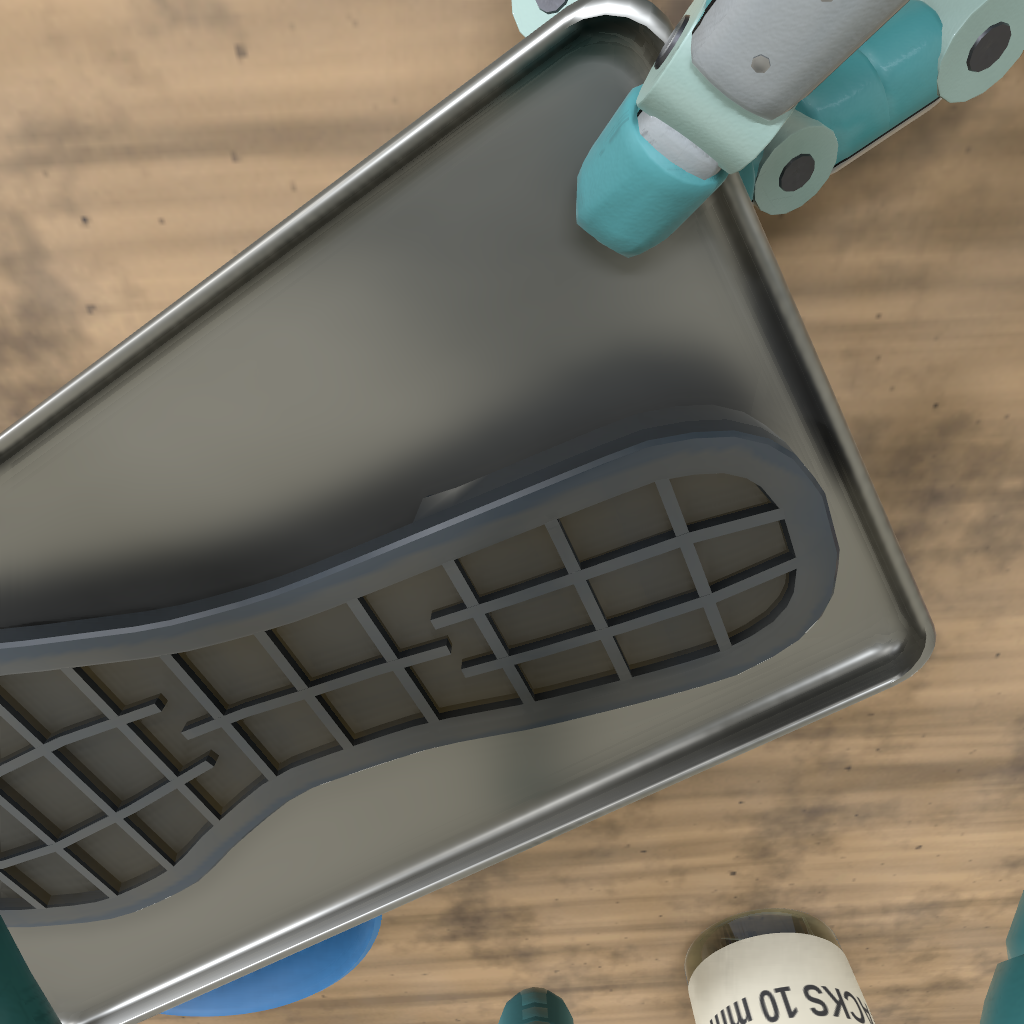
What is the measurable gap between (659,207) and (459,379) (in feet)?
0.157

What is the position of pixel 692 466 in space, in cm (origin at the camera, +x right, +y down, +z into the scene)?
(3.1, -0.8, 12.2)

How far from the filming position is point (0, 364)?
18.2cm

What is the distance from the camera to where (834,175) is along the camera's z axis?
0.548 ft

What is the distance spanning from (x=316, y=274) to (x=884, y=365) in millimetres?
150

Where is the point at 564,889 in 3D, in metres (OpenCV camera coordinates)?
(0.022, 0.156, 0.292)

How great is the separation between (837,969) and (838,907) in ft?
0.092

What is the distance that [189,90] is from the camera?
0.155m

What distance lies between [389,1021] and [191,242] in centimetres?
34.9

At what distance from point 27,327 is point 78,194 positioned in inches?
1.47

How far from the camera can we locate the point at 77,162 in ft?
0.527

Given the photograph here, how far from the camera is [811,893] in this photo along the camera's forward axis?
29.9cm

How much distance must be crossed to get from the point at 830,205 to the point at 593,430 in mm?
92

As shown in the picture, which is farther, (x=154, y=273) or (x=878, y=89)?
(x=154, y=273)

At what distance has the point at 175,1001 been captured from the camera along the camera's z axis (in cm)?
21.0

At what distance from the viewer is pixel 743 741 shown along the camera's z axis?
0.555 ft

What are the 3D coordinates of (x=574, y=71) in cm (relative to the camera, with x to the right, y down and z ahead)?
(1.0, -6.9, 11.0)

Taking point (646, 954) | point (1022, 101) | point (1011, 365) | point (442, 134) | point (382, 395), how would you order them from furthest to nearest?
point (646, 954) → point (1011, 365) → point (1022, 101) → point (382, 395) → point (442, 134)

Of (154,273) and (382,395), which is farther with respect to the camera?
(154,273)

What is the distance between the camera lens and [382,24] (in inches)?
5.92

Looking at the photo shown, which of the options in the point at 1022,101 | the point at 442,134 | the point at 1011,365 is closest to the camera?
the point at 442,134

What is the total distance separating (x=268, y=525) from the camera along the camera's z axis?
0.479ft
